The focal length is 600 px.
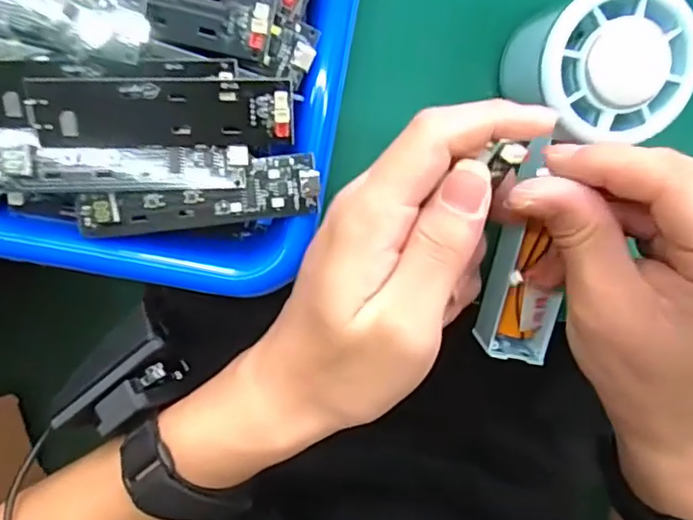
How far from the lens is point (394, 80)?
28.7 centimetres

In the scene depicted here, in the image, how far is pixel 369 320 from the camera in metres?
0.20

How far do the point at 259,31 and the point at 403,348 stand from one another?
0.12m

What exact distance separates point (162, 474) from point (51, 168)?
0.13 m

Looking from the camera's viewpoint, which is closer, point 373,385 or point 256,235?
point 373,385

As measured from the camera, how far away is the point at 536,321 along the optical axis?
26.1cm

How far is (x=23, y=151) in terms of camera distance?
0.21 metres

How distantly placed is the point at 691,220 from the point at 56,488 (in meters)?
0.29

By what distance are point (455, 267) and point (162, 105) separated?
4.65 inches

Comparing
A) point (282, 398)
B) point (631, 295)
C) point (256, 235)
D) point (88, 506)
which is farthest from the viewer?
point (88, 506)

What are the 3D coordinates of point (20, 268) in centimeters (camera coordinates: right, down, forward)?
(-48.8, 1.3, 89.9)

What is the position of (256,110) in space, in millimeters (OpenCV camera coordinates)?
(-33, -54, 217)

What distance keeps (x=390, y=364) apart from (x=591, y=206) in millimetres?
87

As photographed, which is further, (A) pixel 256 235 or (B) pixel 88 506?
(B) pixel 88 506

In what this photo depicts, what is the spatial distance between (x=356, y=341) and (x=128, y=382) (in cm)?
11.1

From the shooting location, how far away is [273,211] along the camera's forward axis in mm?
234

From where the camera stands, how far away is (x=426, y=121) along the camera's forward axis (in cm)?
20.1

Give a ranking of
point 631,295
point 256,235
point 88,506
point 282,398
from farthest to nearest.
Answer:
1. point 88,506
2. point 256,235
3. point 282,398
4. point 631,295

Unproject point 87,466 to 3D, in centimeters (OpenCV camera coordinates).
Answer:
(-12.5, 10.0, 29.0)

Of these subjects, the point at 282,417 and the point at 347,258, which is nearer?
the point at 347,258

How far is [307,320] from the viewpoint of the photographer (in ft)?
0.70

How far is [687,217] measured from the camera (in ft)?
0.60

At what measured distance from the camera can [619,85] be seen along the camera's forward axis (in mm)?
216
